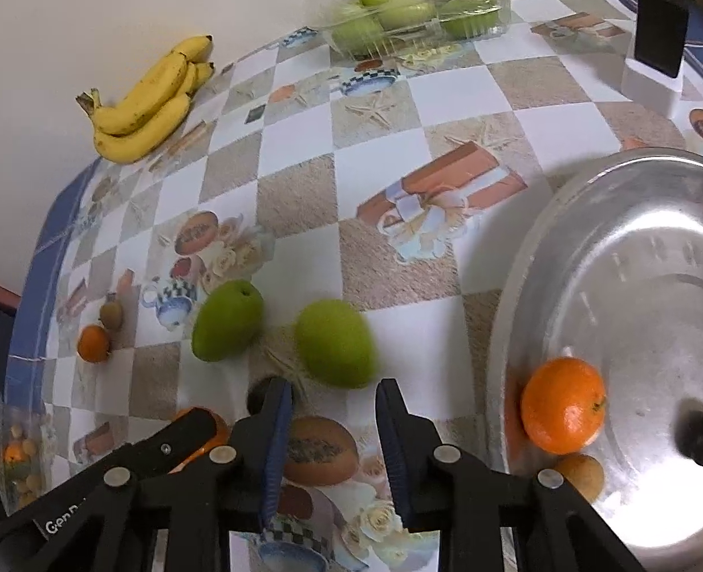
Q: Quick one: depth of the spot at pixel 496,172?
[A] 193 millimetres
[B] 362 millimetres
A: A
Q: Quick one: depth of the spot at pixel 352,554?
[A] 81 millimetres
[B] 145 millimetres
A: B
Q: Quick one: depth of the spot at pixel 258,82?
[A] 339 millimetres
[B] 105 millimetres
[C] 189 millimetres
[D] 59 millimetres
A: A
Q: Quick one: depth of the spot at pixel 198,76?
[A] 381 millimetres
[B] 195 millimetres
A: A
